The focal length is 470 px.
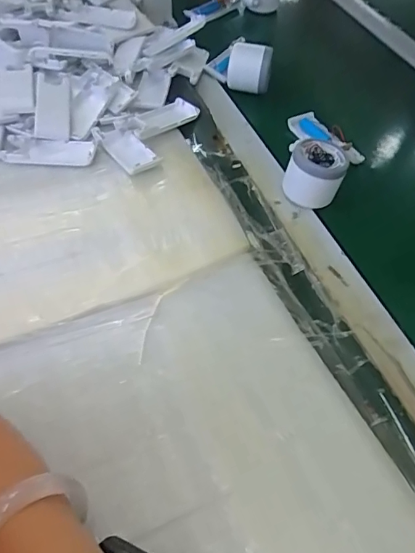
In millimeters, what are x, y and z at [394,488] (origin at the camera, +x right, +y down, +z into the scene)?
(131, 148, 326)

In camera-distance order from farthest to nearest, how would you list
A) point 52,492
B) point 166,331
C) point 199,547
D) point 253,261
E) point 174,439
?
1. point 253,261
2. point 166,331
3. point 174,439
4. point 199,547
5. point 52,492

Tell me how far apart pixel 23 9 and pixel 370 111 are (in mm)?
855

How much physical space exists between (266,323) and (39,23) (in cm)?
49.9

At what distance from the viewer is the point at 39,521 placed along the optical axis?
9.70 inches

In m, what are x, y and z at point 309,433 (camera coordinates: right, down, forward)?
(0.076, 0.117, 0.349)

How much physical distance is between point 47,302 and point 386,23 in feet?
2.766

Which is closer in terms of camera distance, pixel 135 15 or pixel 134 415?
pixel 134 415

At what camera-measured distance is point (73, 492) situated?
0.270m

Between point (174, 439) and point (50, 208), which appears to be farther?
point (50, 208)

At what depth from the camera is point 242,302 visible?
0.423 m

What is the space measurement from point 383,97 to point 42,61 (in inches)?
34.39

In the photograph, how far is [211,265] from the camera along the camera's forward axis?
0.445 m

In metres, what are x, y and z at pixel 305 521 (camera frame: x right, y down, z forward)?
(0.067, 0.167, 0.319)

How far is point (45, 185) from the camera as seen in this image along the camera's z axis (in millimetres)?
501

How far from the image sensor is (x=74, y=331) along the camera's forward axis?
0.400 m

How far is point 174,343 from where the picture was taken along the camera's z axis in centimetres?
39.9

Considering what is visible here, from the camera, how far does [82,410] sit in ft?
1.184

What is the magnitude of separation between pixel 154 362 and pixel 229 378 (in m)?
0.063

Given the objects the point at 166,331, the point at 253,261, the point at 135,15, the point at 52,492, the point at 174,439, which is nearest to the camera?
the point at 52,492

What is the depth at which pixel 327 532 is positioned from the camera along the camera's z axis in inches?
12.34

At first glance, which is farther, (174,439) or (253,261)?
(253,261)

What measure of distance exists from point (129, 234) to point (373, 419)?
0.274 m
